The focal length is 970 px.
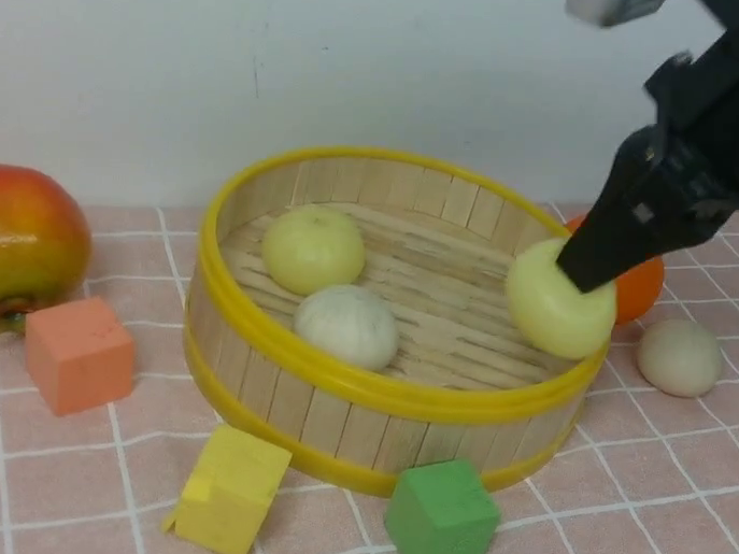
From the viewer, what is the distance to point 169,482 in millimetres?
438

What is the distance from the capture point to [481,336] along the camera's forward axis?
536mm

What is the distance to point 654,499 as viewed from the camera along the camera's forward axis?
1.631ft

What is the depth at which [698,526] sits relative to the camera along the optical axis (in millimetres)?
490

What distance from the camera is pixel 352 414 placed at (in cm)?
43.8

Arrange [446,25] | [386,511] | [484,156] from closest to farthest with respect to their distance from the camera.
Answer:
[386,511] < [446,25] < [484,156]

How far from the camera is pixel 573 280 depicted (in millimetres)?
444

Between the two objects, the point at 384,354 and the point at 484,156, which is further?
the point at 484,156

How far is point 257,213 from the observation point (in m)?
0.557

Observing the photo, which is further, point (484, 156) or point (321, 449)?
point (484, 156)

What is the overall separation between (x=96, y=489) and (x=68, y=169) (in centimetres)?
21.5

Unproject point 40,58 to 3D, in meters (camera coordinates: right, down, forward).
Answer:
(-0.169, -0.113, 0.525)

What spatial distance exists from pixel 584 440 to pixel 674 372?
7.5 centimetres

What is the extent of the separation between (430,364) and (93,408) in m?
0.164

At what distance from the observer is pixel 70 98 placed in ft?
1.785

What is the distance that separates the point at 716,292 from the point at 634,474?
22.9cm

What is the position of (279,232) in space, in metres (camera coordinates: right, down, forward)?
(-0.048, -0.023, 0.524)

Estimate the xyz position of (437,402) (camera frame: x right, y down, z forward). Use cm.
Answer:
(3.0, 5.6, 43.2)

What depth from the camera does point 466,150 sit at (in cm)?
66.5

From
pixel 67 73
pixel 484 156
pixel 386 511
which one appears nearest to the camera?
pixel 386 511

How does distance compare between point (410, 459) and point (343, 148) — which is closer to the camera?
point (410, 459)

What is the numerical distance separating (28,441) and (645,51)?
46.9 centimetres

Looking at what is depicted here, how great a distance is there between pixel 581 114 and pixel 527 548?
34.1cm
